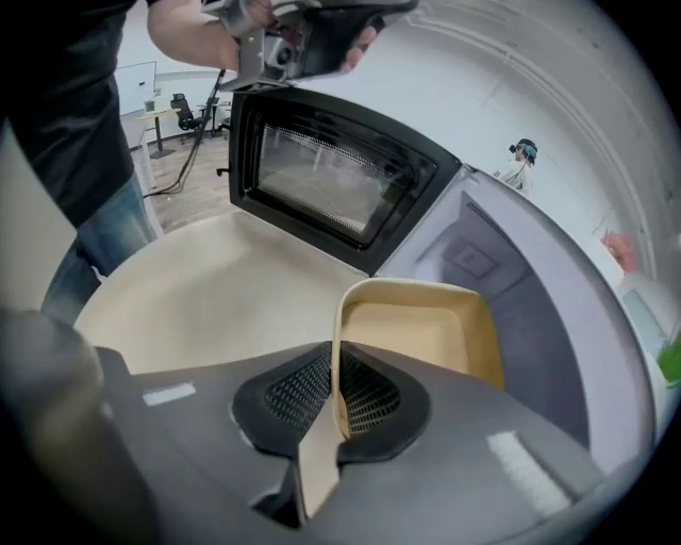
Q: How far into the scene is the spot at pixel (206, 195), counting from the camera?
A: Around 147.7 cm
